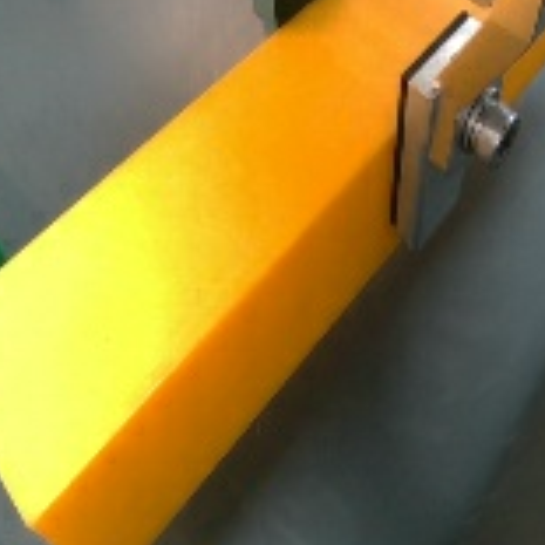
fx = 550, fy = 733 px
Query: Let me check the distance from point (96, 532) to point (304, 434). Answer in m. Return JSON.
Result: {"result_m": 0.074}
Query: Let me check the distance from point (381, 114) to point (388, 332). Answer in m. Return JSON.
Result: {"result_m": 0.069}
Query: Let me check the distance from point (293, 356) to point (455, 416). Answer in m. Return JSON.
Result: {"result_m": 0.064}
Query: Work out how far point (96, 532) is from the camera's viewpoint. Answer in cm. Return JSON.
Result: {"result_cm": 10.0}
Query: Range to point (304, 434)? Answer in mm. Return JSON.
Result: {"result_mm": 162}
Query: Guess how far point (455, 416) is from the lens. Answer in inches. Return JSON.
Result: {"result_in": 6.3}
